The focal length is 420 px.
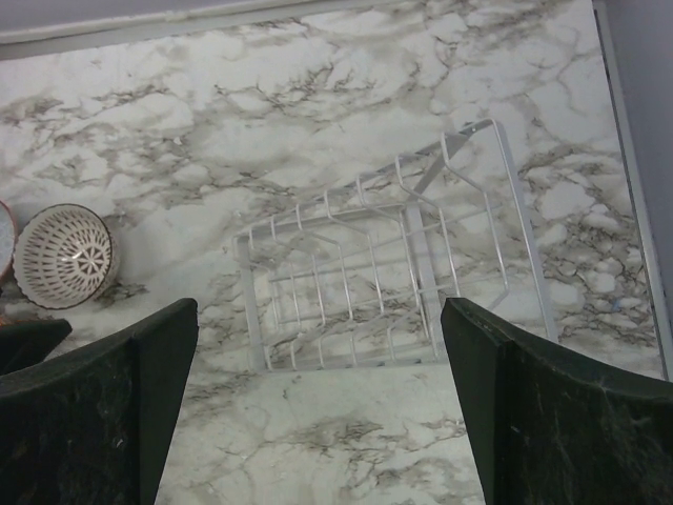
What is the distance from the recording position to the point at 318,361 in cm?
45.6

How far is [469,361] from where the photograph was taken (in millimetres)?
121

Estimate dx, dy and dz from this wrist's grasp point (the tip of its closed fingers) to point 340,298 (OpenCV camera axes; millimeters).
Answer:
(9, 31, 314)

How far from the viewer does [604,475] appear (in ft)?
0.21

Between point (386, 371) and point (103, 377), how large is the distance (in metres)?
0.39

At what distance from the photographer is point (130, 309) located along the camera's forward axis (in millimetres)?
483

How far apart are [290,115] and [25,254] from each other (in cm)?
33.6

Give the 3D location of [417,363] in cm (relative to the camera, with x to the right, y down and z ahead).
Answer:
(8.4, 11.5, 43.8)

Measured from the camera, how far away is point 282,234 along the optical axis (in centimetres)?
48.0

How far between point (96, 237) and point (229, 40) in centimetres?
29.4

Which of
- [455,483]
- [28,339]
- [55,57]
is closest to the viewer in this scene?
[28,339]

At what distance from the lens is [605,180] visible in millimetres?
453

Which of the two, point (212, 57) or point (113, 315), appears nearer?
point (113, 315)

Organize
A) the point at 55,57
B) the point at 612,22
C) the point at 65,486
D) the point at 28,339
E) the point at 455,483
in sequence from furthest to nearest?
the point at 55,57
the point at 612,22
the point at 455,483
the point at 28,339
the point at 65,486

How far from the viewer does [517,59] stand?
0.48m

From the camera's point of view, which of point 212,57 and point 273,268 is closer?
point 273,268

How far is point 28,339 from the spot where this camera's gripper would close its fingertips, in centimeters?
27.5

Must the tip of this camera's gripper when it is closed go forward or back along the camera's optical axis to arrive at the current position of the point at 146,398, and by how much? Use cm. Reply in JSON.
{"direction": "back", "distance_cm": 4.2}

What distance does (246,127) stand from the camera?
1.645 ft

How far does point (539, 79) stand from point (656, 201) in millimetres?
186

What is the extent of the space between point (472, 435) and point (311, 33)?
0.52m

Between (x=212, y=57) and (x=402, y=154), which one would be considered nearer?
(x=402, y=154)

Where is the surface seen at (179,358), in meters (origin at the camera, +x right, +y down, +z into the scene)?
(-0.051, 0.033, 0.131)

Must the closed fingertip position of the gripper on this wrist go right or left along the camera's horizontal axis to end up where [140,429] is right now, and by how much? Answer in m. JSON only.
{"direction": "left", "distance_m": 0.044}

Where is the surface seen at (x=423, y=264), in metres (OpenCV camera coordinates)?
(0.093, 0.011, 0.457)

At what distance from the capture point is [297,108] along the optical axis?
0.50 metres

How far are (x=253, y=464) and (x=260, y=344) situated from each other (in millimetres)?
129
